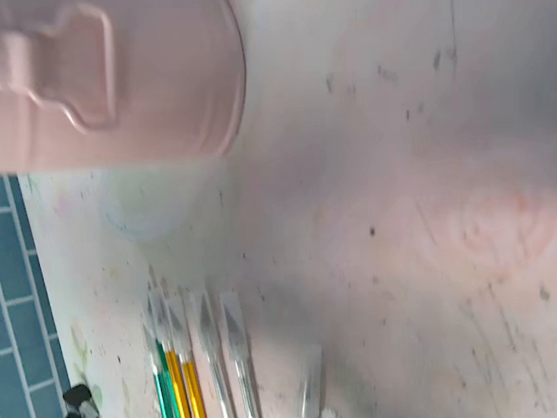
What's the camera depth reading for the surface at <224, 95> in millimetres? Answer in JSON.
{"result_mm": 237}
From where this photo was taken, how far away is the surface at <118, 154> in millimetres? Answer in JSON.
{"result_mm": 224}
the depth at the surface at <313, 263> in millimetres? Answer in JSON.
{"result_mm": 223}
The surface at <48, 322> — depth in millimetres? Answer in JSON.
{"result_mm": 695}
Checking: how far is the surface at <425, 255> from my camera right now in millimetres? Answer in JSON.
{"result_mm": 171}
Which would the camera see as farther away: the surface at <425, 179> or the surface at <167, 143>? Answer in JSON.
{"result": "surface at <167, 143>"}
